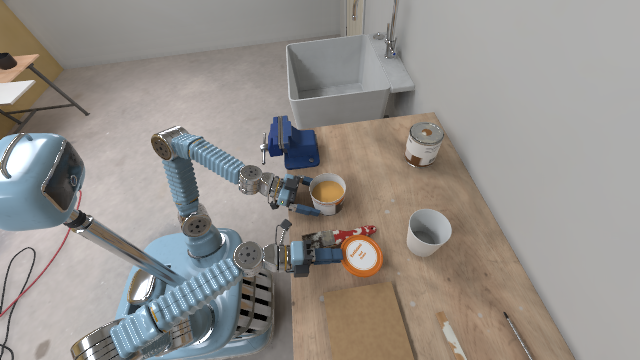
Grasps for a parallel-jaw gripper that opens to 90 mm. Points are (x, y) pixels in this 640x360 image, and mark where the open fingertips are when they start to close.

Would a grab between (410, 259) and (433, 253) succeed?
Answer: No

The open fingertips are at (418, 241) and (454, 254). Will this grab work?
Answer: No

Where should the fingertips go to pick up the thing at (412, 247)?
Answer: [[404, 237], [439, 252]]

